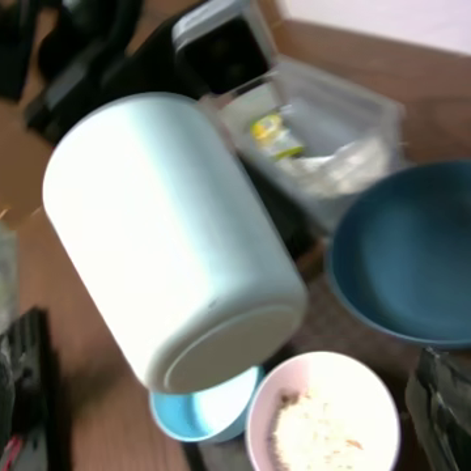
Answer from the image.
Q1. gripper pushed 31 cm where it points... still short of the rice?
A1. Nope.

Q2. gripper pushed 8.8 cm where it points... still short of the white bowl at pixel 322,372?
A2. Yep.

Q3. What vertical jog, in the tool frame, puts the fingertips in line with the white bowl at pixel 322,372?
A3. Down by 19.5 cm.

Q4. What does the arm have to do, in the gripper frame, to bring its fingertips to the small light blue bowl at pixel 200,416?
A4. Left by 0.5 cm, down by 28.2 cm and forward by 24.7 cm.

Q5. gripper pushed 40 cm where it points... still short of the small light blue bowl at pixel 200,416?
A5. Nope.

